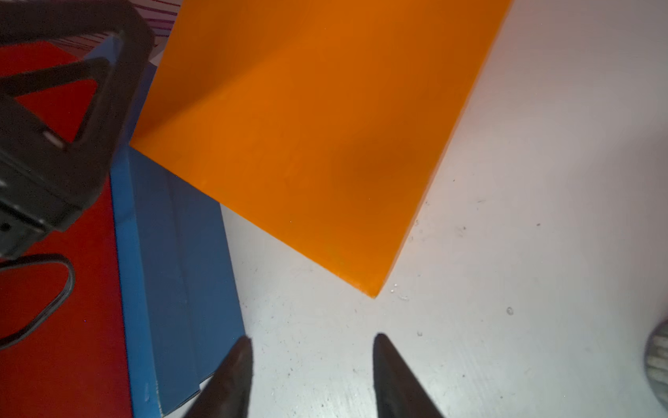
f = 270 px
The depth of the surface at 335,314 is 28.4 centimeters.
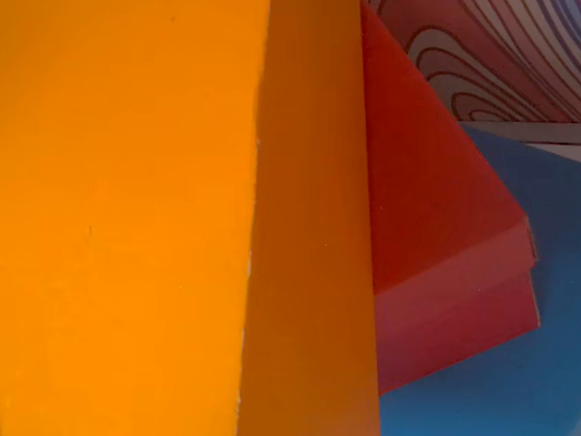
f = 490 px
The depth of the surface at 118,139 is 16.8 centimeters.
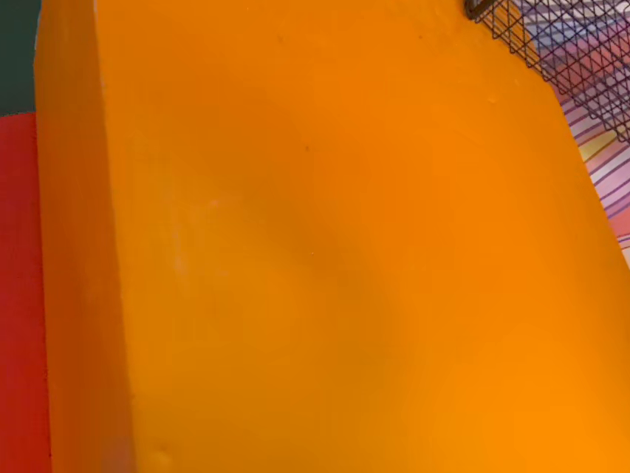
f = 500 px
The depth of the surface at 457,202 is 18.6 centimeters.
